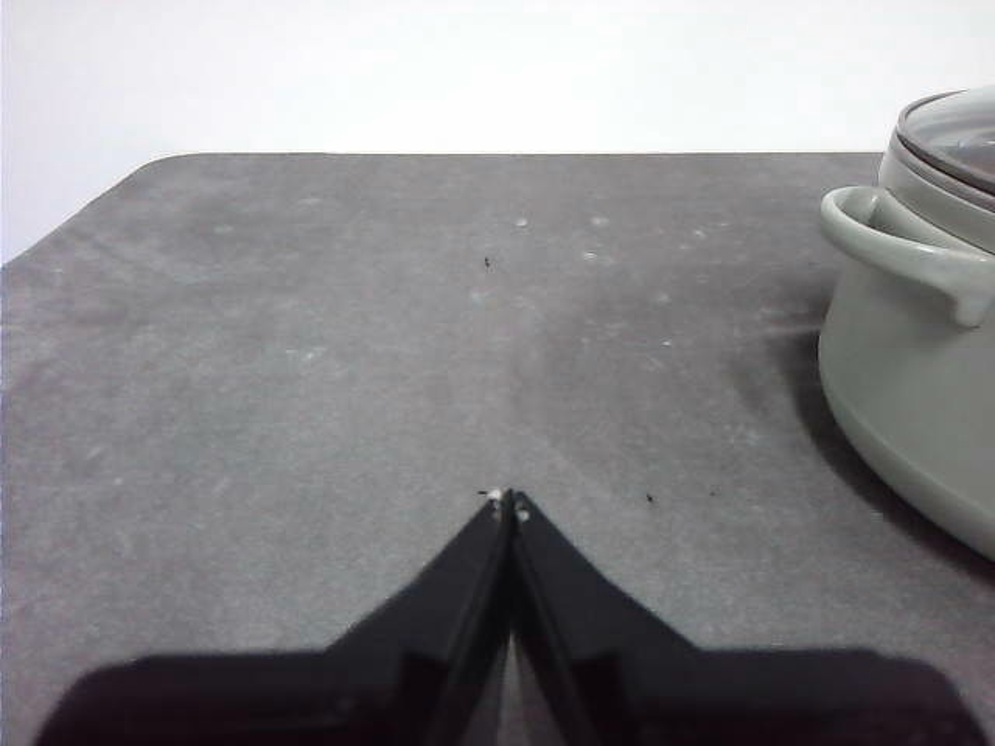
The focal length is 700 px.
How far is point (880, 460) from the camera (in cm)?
28.5
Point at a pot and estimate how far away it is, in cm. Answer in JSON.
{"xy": [918, 375], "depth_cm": 26.0}
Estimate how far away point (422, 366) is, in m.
0.394
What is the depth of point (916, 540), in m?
0.288
